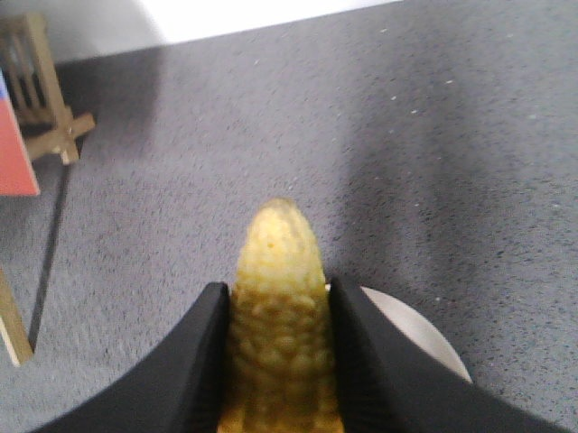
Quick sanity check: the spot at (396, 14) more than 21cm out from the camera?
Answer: yes
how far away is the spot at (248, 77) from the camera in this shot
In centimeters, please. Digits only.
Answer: 49.8
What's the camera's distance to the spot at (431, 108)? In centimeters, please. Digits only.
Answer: 41.5
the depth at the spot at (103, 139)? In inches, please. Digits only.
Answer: 20.8
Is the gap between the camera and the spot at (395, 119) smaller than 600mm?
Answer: yes
